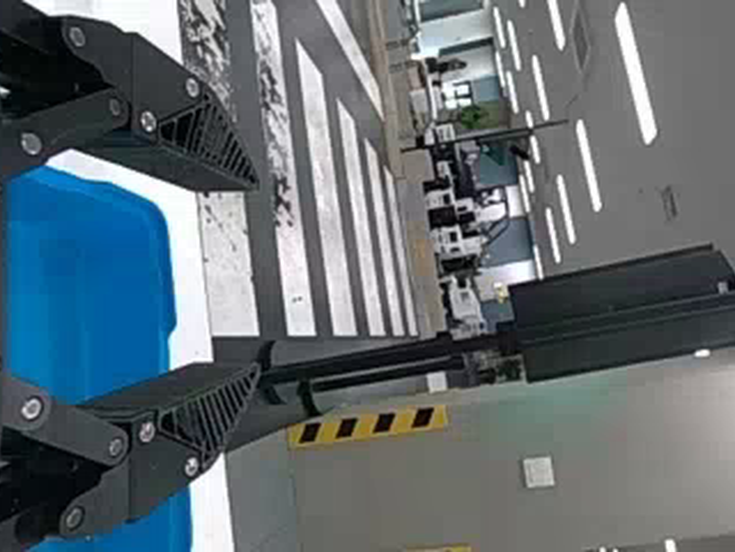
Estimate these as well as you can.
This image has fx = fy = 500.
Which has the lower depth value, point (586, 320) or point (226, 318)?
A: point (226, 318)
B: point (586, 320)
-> B: point (586, 320)
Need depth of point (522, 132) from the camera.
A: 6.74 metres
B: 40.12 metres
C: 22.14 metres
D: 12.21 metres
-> A: 6.74 metres
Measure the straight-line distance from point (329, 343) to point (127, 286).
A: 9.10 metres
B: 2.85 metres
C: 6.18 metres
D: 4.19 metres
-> B: 2.85 metres
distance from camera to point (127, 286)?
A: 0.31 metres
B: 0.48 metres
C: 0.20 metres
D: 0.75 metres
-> B: 0.48 metres
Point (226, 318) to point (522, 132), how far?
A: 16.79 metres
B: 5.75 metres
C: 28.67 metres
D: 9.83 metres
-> B: 5.75 metres
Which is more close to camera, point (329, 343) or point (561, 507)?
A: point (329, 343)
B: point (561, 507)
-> B: point (561, 507)
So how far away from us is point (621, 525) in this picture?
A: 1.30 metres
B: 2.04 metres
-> B: 2.04 metres
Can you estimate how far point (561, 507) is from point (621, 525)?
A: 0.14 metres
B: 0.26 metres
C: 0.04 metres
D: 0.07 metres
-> B: 0.26 metres
